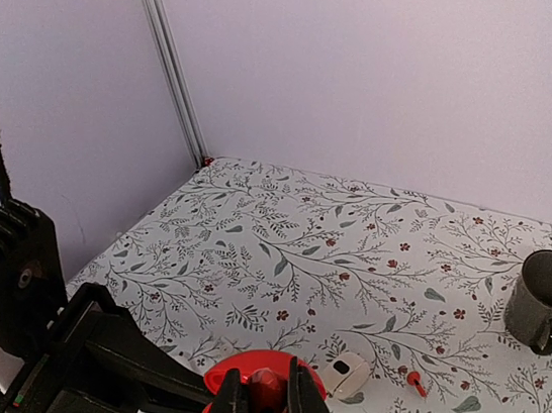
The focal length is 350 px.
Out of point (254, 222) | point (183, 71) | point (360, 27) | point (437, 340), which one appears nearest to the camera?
point (437, 340)

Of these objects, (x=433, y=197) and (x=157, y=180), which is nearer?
(x=433, y=197)

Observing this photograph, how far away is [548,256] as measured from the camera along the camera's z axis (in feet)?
1.066

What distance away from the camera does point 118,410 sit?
10.8 centimetres

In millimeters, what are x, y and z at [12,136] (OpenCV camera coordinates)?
(-467, -124, 479)

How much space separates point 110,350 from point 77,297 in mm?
42

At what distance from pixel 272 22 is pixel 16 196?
0.564m

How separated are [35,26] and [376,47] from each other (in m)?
0.593

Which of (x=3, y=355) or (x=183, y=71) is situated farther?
(x=183, y=71)

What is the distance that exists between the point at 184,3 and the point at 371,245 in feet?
1.955

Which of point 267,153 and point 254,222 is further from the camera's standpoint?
point 267,153

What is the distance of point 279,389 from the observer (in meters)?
0.079

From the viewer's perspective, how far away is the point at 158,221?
2.200ft

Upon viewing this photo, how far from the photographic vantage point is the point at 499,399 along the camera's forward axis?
0.938 ft

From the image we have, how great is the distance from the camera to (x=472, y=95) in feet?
1.435

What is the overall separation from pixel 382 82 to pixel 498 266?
1.103 ft

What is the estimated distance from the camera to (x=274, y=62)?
600mm

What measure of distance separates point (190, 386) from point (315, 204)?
0.518 m

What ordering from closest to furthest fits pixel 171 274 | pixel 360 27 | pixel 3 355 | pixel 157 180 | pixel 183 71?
1. pixel 3 355
2. pixel 360 27
3. pixel 171 274
4. pixel 183 71
5. pixel 157 180

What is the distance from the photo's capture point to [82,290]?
15.7 cm

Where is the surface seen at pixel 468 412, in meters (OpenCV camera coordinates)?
(0.210, 0.221, 0.286)

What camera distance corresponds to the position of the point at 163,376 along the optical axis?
0.127 metres

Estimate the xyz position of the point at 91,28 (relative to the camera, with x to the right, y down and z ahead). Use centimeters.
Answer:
(-36.2, -35.3, 55.1)
